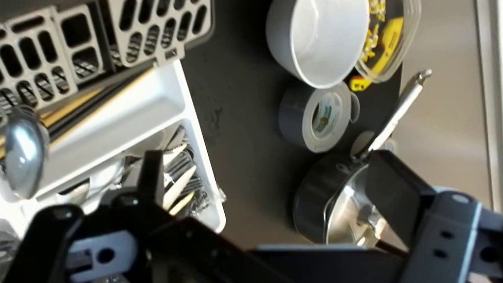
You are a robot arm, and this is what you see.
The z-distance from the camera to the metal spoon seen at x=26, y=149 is twenty-three centimetres.
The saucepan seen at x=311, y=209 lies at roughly sixty-seven centimetres from the camera.
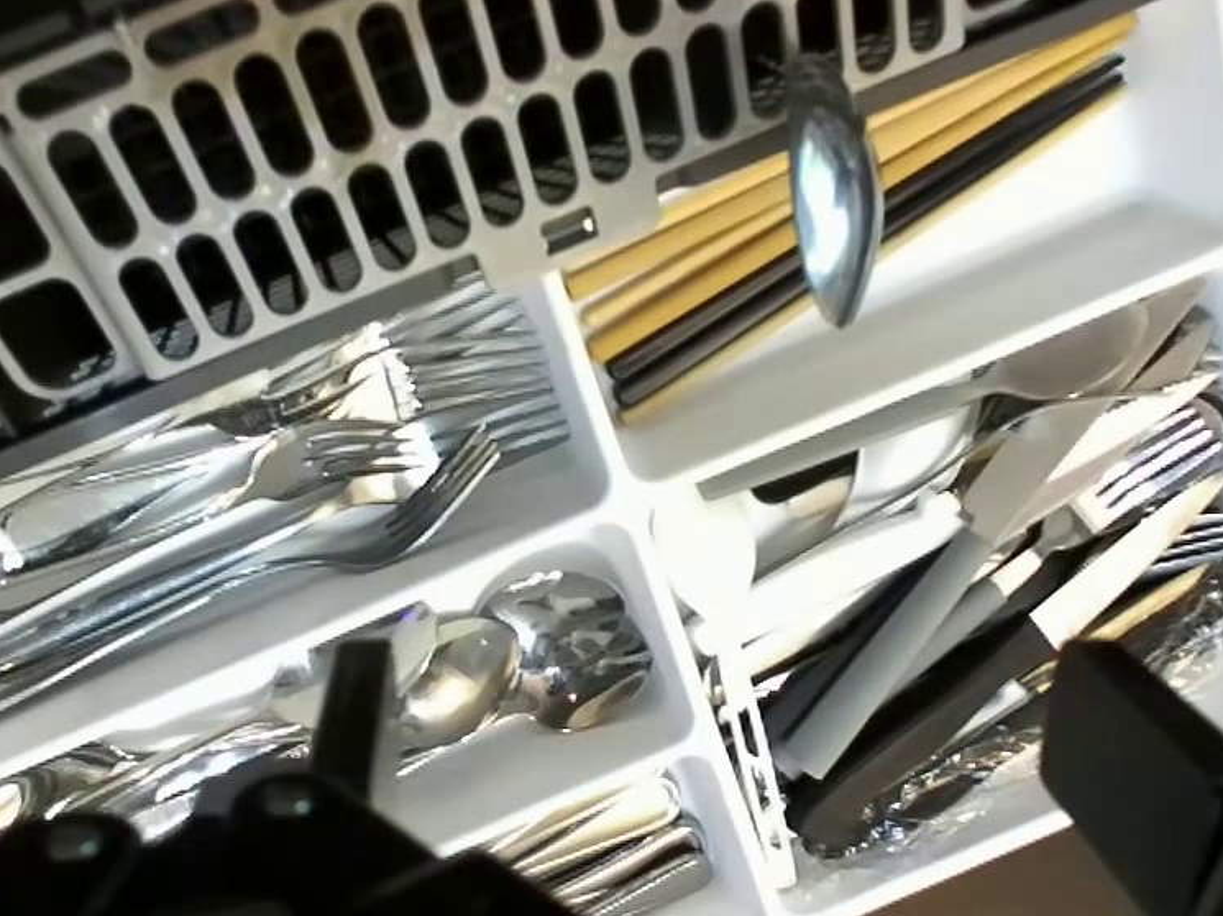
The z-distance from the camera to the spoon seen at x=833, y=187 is twenty-two centimetres.
